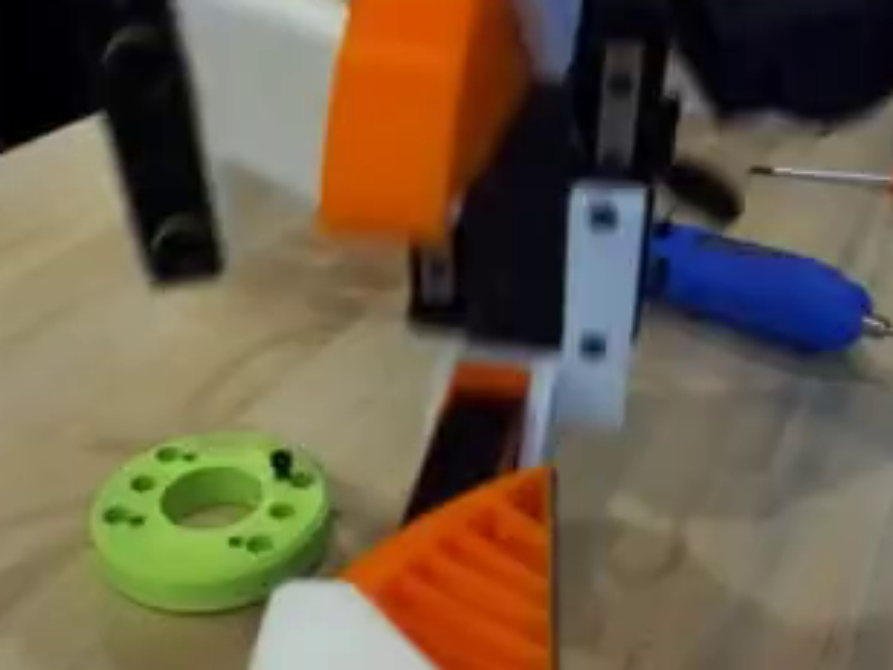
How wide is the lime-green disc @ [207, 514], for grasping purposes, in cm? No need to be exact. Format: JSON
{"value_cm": 9}

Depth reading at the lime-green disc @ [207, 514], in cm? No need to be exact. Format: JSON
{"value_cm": 42}

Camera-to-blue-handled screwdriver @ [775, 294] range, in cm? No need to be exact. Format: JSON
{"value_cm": 53}

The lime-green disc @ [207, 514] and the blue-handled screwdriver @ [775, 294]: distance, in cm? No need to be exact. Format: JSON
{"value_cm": 29}

